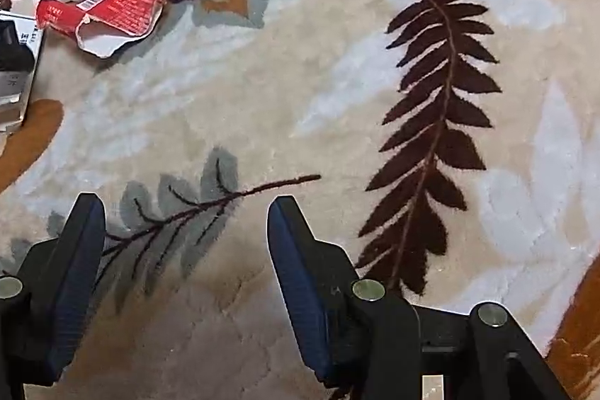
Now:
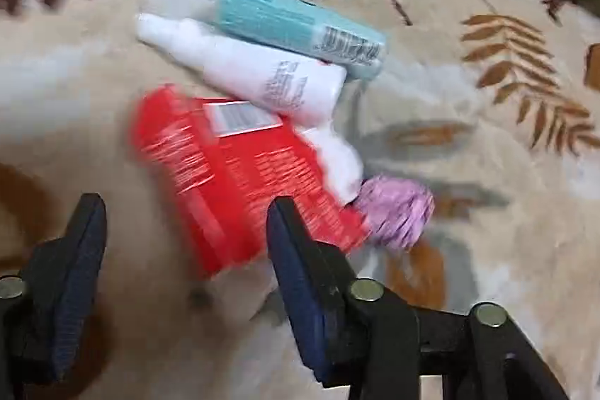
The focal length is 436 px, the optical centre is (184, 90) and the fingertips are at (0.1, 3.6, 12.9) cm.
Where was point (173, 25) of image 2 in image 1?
out of view
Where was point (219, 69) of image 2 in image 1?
out of view
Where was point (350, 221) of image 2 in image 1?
out of view
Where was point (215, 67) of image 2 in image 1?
out of view
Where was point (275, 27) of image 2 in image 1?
out of view
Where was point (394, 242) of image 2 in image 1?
out of view
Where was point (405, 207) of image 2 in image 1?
out of view
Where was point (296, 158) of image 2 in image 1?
out of view
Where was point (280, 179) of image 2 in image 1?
[117, 6]
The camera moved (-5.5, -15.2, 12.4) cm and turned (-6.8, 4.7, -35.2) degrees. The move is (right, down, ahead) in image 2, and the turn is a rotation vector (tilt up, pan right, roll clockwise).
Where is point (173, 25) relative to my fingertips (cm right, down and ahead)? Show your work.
Match in image 1: out of view, so can't triangulate
Depth by eye ≈ 19.9 cm
Right of the camera = (x - centre x) · depth / focal length = (173 - 184) · 19.9 / 436 = -0.5 cm
Down from the camera = (y - centre y) · depth / focal length = (25 - 90) · 19.9 / 436 = -3.0 cm
From the fingertips = (right, down, depth) - fingertips = (-0.5, -3.0, 19.9) - (0.1, 3.6, 12.9) = (-0.6, -6.6, 7.0) cm
Between the fingers? no
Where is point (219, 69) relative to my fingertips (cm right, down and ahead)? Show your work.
Match in image 1: out of view, so can't triangulate
Depth by eye ≈ 18.4 cm
Right of the camera = (x - centre x) · depth / focal length = (219 - 184) · 18.4 / 436 = 1.5 cm
Down from the camera = (y - centre y) · depth / focal length = (69 - 90) · 18.4 / 436 = -0.9 cm
From the fingertips = (right, down, depth) - fingertips = (1.5, -0.9, 18.4) - (0.1, 3.6, 12.9) = (1.4, -4.5, 5.5) cm
Between the fingers? no
